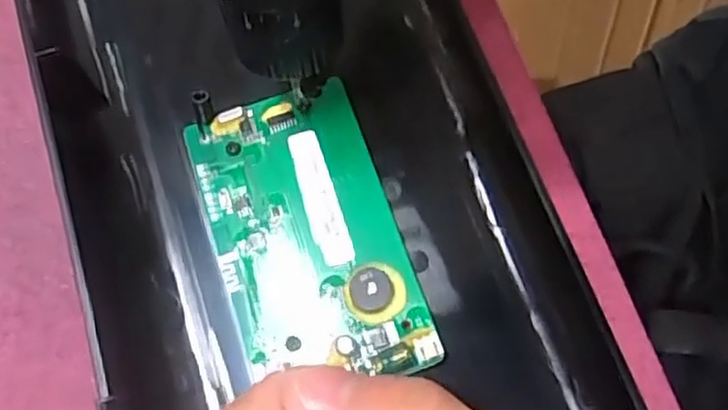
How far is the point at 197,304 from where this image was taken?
238 mm

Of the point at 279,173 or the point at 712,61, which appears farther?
the point at 712,61

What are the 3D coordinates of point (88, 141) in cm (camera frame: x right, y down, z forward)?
(-9.9, -2.3, 25.2)

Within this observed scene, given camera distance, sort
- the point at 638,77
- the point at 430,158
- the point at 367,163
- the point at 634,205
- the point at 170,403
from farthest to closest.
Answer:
the point at 638,77 → the point at 634,205 → the point at 430,158 → the point at 367,163 → the point at 170,403

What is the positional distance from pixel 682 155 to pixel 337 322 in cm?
26.8

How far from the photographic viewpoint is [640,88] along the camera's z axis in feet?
1.447

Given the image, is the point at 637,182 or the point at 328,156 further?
the point at 637,182

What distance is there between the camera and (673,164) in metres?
0.403

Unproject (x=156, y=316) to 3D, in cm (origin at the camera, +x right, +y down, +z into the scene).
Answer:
(-6.9, 3.7, 23.5)

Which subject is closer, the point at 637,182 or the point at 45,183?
the point at 45,183

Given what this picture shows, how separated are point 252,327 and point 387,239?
53mm

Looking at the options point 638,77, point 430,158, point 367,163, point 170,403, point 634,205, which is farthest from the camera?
point 638,77

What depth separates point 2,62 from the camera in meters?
0.273

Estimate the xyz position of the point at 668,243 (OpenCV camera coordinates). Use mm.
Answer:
(172, 22, 395)

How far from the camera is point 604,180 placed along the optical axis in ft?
1.332

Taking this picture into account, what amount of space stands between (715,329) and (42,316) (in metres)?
0.317

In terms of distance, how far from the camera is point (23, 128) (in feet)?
0.865

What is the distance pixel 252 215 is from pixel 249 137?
0.029m

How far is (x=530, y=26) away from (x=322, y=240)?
41.4 cm

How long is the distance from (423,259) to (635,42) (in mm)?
437

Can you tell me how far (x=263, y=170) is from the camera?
0.245 metres

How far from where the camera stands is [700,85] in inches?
16.82

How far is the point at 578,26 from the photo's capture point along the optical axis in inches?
23.16
